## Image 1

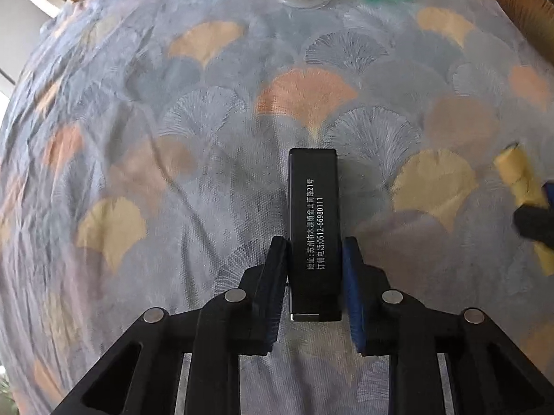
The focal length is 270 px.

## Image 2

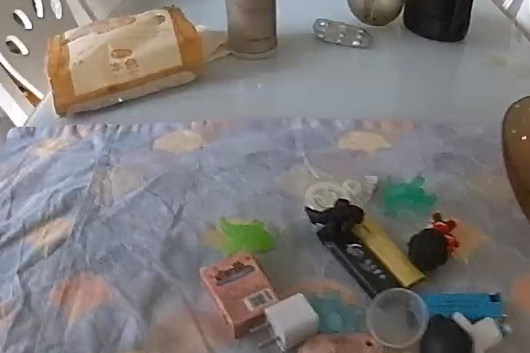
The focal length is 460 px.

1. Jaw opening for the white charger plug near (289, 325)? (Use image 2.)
Best guess: 3.4 cm.
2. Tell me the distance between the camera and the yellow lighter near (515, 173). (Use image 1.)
11.9 cm or so.
